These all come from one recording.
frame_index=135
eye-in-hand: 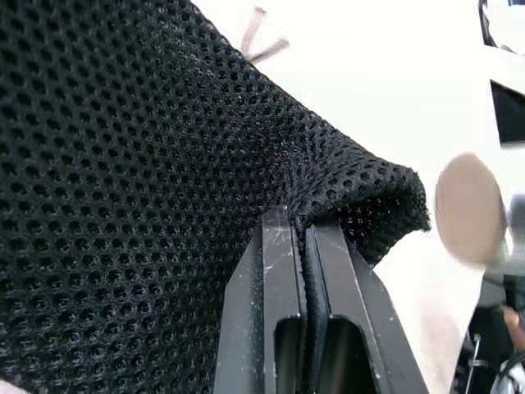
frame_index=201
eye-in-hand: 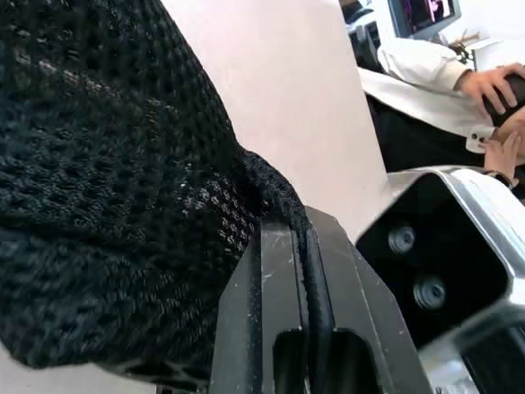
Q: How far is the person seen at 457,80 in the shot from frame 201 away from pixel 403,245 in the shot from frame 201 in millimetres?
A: 918 millimetres
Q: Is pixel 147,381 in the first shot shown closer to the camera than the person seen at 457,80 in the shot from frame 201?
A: yes
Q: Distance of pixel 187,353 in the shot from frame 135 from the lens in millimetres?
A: 87 millimetres
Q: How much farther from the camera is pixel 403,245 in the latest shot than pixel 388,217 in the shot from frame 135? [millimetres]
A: 23 millimetres
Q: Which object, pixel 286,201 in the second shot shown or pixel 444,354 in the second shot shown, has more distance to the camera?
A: pixel 444,354 in the second shot shown
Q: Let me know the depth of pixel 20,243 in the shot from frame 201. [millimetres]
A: 64 millimetres
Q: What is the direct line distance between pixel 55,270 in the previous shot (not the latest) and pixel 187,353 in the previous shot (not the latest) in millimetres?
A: 40 millimetres
